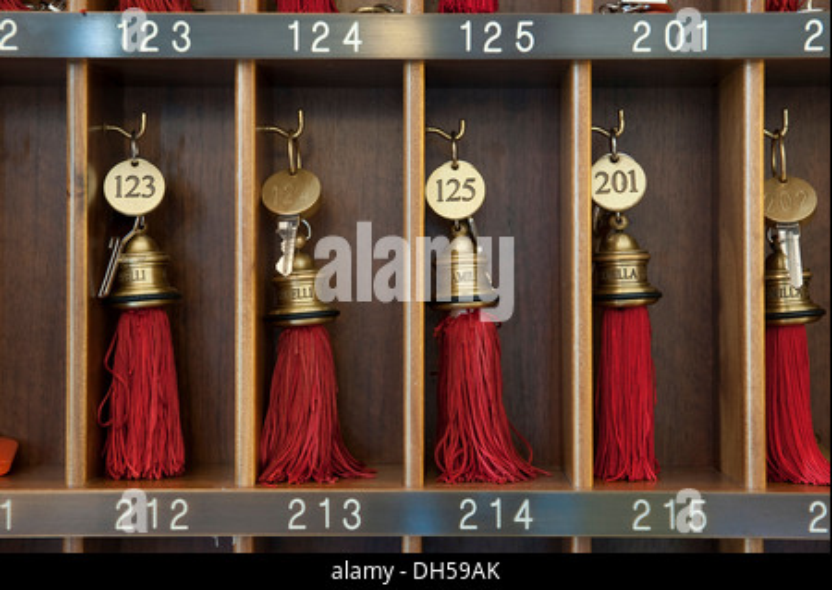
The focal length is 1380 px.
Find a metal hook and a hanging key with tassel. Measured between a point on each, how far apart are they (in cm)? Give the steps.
Metal hook: pixel (779, 147), depth ≈ 82.7 cm
Hanging key with tassel: pixel (300, 344), depth ≈ 81.2 cm
Offset in the image plane ≈ 30.9 cm
Depth offset = 82.7 - 81.2 = 1.5 cm
Total distance = √(offset in the image plane² + depth offset²) = √(30.9² + 1.5²) = 30.9 cm
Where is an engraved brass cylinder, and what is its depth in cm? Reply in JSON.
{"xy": [622, 270], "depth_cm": 80.7}
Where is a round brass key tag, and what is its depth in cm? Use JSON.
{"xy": [134, 187], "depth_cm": 80.9}
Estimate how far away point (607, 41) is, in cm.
77.4
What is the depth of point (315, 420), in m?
0.805
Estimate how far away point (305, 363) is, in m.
0.811
